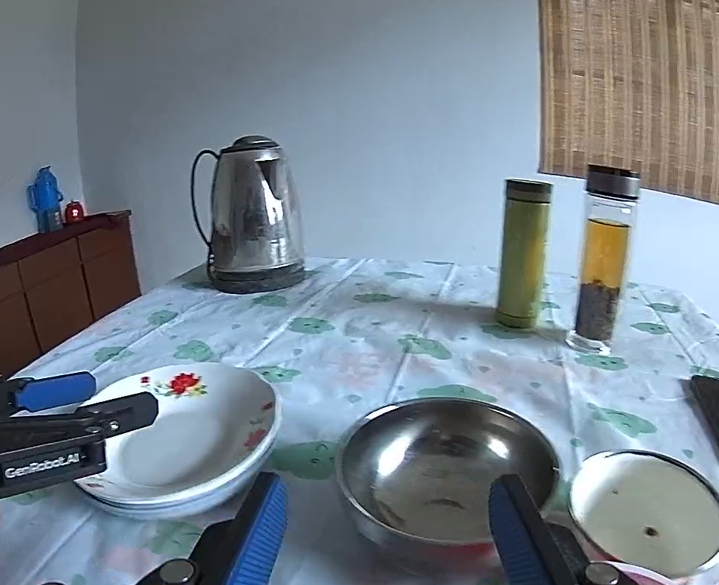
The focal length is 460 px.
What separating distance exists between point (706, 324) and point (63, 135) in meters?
3.09

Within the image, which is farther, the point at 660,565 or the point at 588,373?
the point at 588,373

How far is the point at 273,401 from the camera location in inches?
12.97

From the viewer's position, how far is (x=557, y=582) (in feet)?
0.21

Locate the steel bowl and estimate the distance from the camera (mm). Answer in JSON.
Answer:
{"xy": [448, 478], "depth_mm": 274}

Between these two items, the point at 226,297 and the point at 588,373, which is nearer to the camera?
the point at 588,373

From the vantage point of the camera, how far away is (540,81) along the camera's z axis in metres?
1.60

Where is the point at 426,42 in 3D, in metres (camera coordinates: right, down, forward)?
(0.255, -1.044, 1.678)

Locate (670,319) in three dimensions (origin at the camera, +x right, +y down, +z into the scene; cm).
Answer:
(47.3, 2.4, 58.3)

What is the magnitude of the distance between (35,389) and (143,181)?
7.970 ft

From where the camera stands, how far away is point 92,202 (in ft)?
8.15

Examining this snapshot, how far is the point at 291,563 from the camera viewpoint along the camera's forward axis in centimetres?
23.3

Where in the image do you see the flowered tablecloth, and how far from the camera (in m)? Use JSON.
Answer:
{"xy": [381, 329], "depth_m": 0.558}

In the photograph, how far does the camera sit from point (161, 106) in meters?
2.13

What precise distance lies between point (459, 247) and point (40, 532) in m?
1.83

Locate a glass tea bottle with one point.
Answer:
[604,258]

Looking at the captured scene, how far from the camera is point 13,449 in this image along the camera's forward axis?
13.1cm

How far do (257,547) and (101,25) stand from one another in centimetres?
304.7

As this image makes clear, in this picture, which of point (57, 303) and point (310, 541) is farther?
point (57, 303)

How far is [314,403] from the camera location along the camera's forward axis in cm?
40.3
